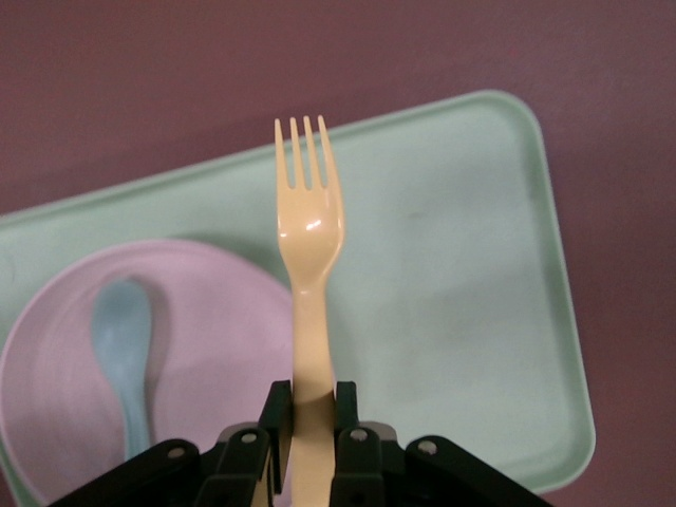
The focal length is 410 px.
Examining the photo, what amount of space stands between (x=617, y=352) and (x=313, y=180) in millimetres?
250

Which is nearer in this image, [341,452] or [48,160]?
[341,452]

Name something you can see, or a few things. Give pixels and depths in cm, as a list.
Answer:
- tray (454, 296): 26.1 cm
- fork (308, 263): 15.0 cm
- plate (212, 316): 25.4 cm
- spoon (120, 338): 24.0 cm

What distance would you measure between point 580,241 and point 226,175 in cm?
22.8

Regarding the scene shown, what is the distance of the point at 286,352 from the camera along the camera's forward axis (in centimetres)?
25.8

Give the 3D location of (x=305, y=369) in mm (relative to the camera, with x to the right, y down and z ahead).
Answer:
(-13, 42, 150)

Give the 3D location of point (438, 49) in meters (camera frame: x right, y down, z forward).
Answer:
(0.059, -0.124, 0.245)

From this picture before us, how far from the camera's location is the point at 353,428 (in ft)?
0.40

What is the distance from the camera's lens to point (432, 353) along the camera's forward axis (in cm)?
26.6

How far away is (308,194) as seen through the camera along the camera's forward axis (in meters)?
0.15

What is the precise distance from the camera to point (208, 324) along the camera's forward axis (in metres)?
0.26

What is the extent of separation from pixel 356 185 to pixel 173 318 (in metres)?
0.14

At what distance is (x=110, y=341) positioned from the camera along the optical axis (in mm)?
240

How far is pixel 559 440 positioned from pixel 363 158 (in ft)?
0.76

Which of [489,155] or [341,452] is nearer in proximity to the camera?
[341,452]

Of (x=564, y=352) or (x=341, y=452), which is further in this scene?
(x=564, y=352)

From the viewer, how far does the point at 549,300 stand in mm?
263

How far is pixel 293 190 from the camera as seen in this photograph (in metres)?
0.15
